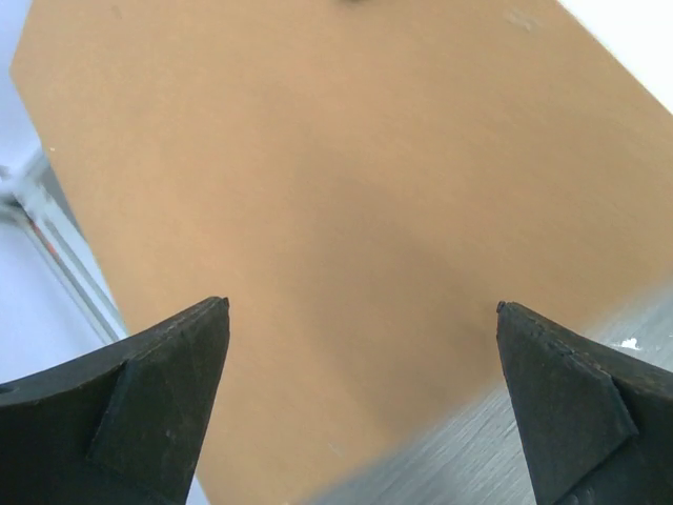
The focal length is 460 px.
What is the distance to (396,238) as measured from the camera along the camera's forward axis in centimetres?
19.4

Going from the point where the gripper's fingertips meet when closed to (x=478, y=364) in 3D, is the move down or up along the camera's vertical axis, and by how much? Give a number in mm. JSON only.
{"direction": "down", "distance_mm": 26}

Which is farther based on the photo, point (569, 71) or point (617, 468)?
point (569, 71)

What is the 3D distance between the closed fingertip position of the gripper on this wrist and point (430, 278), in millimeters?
50

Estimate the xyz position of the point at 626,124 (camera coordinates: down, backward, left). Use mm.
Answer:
(-41, -139, -93)

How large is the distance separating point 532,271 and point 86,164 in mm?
305

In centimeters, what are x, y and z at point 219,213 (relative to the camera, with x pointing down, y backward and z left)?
(-2.2, -25.4, 6.4)

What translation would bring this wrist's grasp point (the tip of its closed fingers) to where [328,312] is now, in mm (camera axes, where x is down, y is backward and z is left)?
(10, -69, 12)

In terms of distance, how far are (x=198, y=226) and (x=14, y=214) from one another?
478 mm

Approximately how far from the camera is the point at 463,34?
0.169 meters

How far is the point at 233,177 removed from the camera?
0.804ft

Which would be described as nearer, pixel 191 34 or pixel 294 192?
pixel 294 192

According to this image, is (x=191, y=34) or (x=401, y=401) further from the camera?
(x=191, y=34)

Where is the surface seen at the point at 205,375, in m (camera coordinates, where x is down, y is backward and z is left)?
(0.035, -0.132, 0.037)

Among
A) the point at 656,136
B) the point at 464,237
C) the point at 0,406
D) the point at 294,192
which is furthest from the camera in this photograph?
the point at 294,192

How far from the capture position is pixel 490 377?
0.176 meters

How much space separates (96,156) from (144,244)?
3.03 inches

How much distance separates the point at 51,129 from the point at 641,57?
487 mm

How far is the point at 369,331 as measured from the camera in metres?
0.206

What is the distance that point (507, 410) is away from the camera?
37.6cm

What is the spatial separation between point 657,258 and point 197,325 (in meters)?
0.142

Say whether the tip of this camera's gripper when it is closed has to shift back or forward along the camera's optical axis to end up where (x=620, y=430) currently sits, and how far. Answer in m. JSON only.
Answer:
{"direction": "back", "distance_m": 0.076}

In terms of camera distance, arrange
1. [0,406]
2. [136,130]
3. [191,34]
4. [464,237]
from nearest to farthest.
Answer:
[0,406] → [464,237] → [191,34] → [136,130]

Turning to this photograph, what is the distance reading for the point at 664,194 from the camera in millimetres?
134

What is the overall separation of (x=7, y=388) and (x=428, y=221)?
145mm

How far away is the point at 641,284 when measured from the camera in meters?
0.141

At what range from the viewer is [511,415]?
37.4 cm
